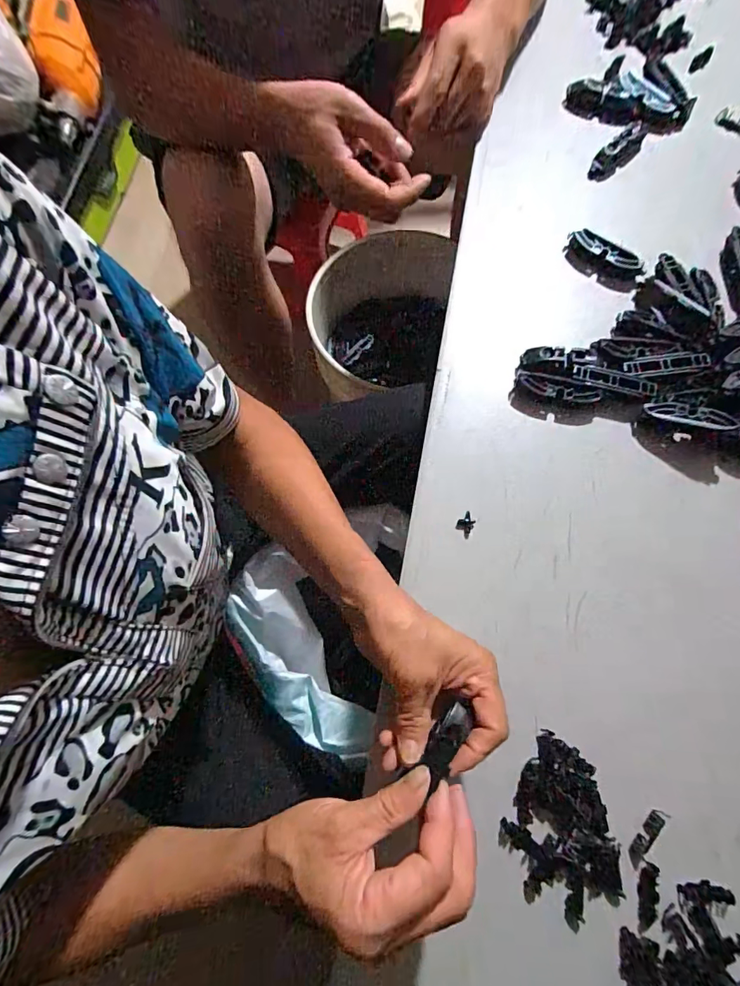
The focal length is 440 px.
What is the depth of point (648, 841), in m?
0.307
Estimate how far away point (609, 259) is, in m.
0.422
